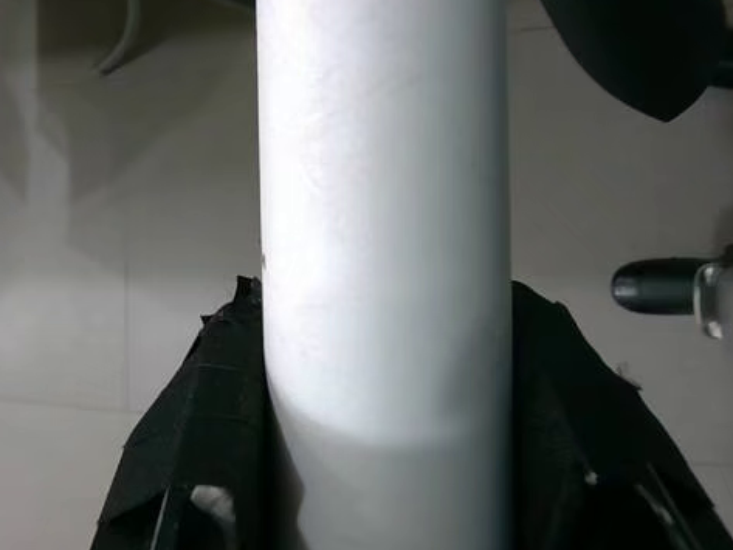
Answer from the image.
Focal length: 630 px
Query: How far is point (x=448, y=364) from me, looking through this camera?
[A] 6.8 centimeters [B] 3.5 centimeters
Result: [A]
Query: How far is point (x=634, y=411) from me, looking through this camera?
[A] 20.2 centimeters [B] 11.8 centimeters [C] 6.8 centimeters
Result: [C]
Query: How far is the leg at pixel (x=385, y=175) from me, looking through this camera?
[A] 2.5 centimeters [B] 4.1 centimeters [C] 6.7 centimeters
Result: [C]
Query: How far is point (x=416, y=321) from me, looking through this camera?
[A] 6.7 centimeters [B] 4.1 centimeters [C] 2.6 centimeters [D] 1.6 centimeters
Result: [A]
Query: How far is point (x=456, y=502) from me, looking through this camera?
[A] 6.8 centimeters [B] 14.4 centimeters
Result: [A]
Query: How far is point (x=178, y=147) from me, looking through this camera?
[A] 190.4 centimeters [B] 48.4 centimeters [C] 96.0 centimeters
Result: [C]
Query: I need the depth offset of point (x=58, y=98) relative to point (x=473, y=522), please.
[A] 56.1 centimeters [B] 99.0 centimeters
Result: [B]
Query: Tell me how far it is between the leg at pixel (x=385, y=175) and point (x=58, y=98).
[A] 67.5 centimeters [B] 116.8 centimeters [C] 39.0 centimeters
Result: [B]
